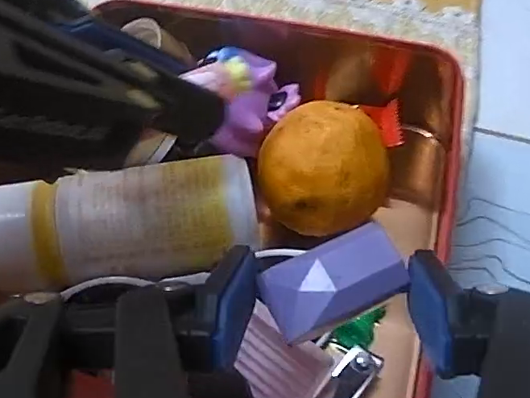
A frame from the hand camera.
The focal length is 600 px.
Suppose the white lid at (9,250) gets flicked horizontally so it crosses the whole picture before leaving. Does it go left or right? Right.
Looking from the camera, on which side of the purple block at (322,286) would you fail to find the white lid, right or left? Right.
